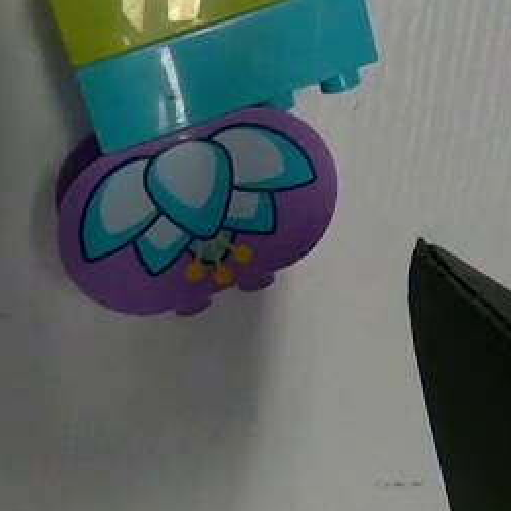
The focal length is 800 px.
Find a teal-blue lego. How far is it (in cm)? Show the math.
Location: (313, 37)
Edge pixels: (86, 106), (368, 23)
Size in the image = sqrt((368 - 86)^2 + (106 - 23)^2) = 294 px
Actual size ≈ 6.3 cm
Distance from the camera = focal length * actual size / size in the image = 800 * 6.3 / 294 = 17.1 cm
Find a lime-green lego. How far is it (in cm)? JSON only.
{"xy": [127, 1], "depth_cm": 16.2}
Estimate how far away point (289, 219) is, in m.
0.180
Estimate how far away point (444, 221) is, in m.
0.224
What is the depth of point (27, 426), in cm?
21.2
